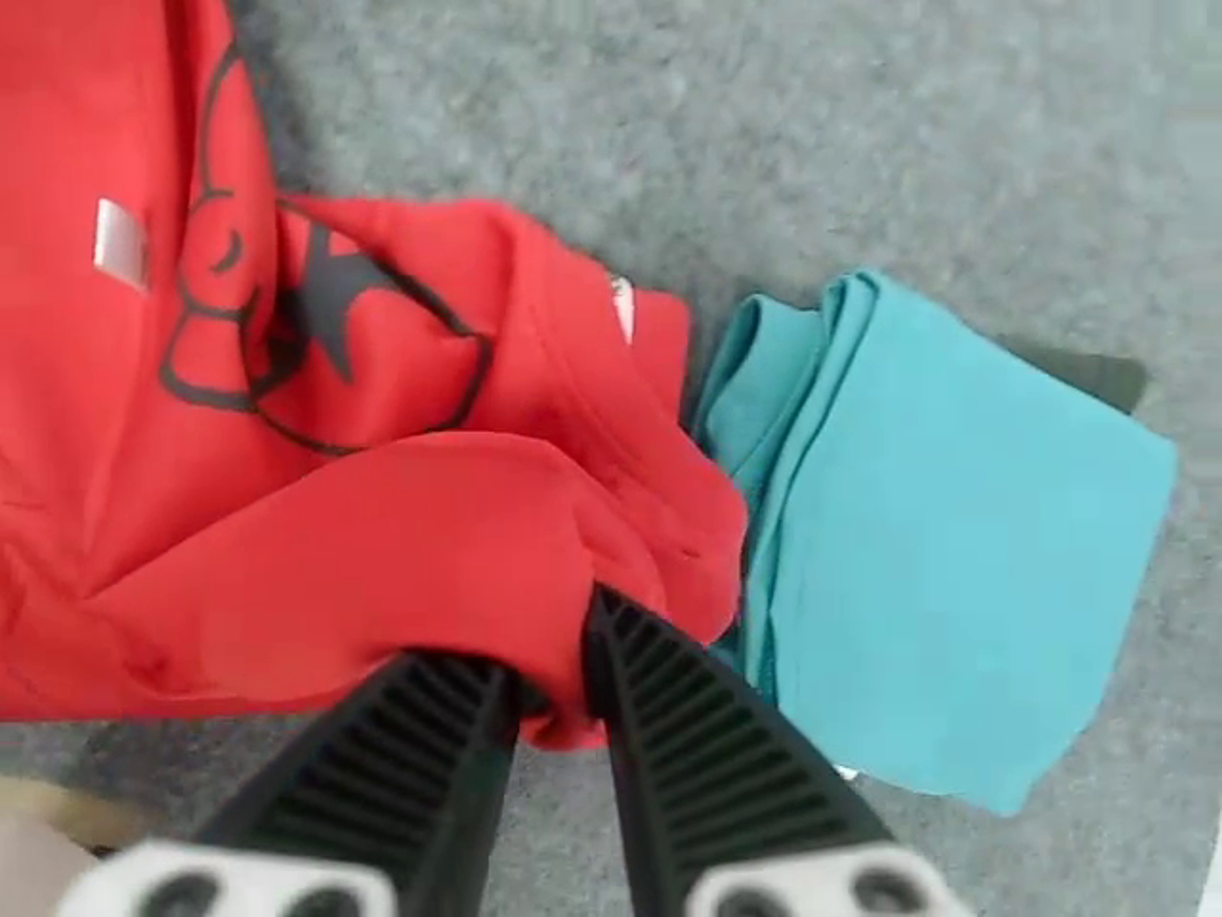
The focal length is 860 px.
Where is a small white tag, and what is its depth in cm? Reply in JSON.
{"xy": [121, 239], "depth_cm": 16.6}
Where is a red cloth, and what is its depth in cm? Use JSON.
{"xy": [440, 386], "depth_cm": 18.8}
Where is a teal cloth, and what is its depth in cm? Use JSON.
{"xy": [957, 511], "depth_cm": 27.2}
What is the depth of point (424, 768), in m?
0.092
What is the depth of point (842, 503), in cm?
25.7
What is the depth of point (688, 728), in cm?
9.9
